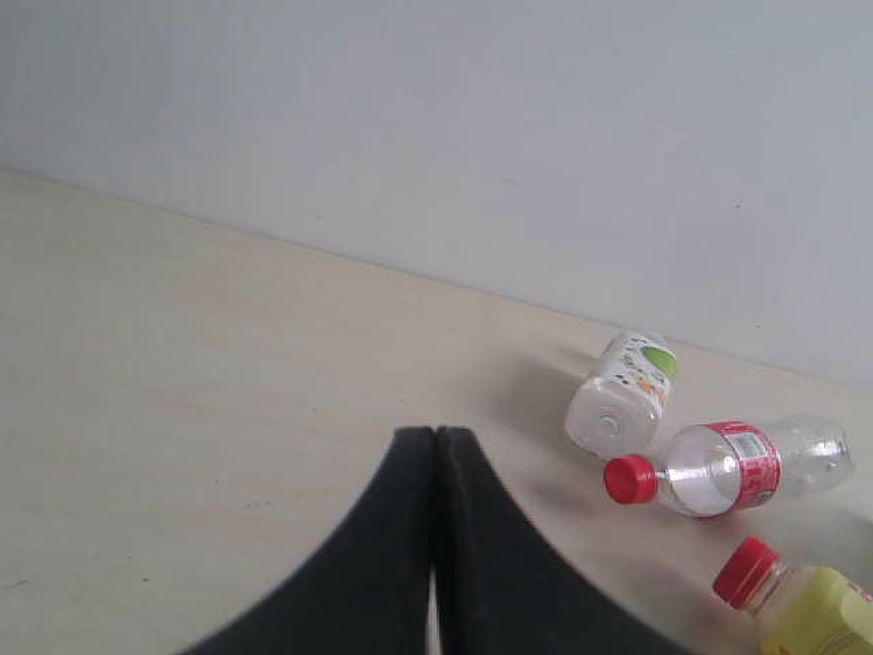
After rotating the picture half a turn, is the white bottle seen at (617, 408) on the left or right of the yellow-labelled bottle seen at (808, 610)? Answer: right
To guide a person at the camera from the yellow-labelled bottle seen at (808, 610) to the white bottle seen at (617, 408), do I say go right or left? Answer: left
